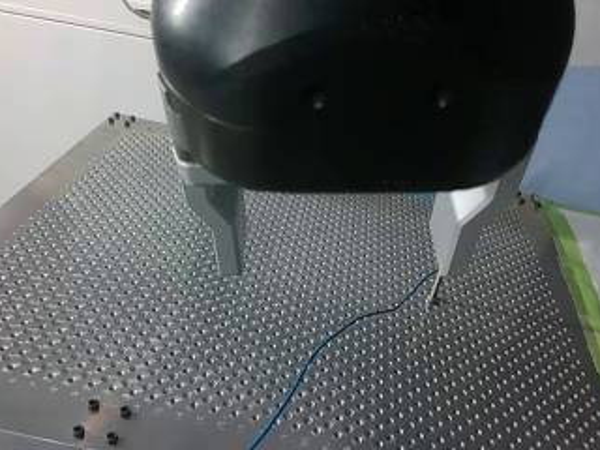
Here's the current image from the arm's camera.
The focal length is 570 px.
Which is at a greater distance from the camera, the point at (55, 51) or the point at (330, 389)?
the point at (55, 51)
Tell me the distance from the viewpoint to the point at (224, 392). [mm]
558 mm
How much distance separates the camera from the point at (533, 347) in mm?
694 mm
Give me the depth of the point at (315, 404). [mm]
564 mm
So how far away from us is the point at (167, 355) in this picture in mm?
588 mm
what is distance of the point at (537, 411) to the camera
[mm]
604 mm
Now find how far the point at (537, 411) is from the point at (330, 389). [mm]
223 mm
